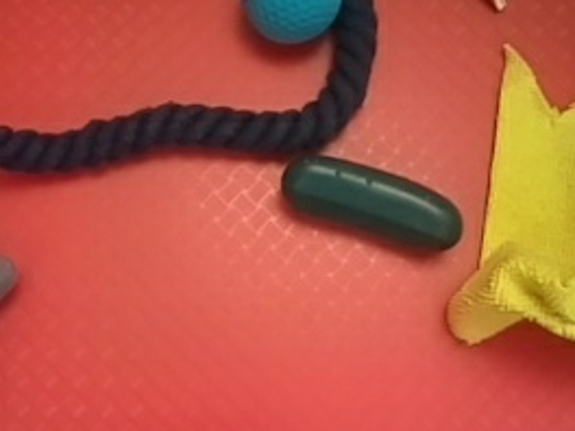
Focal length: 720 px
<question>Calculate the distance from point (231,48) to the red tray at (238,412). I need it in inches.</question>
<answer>5.9</answer>
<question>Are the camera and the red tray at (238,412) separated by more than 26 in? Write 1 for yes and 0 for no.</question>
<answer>0</answer>
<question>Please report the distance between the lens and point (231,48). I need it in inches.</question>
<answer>12.2</answer>
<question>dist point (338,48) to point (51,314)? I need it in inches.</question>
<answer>6.2</answer>
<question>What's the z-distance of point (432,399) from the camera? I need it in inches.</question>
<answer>11.1</answer>
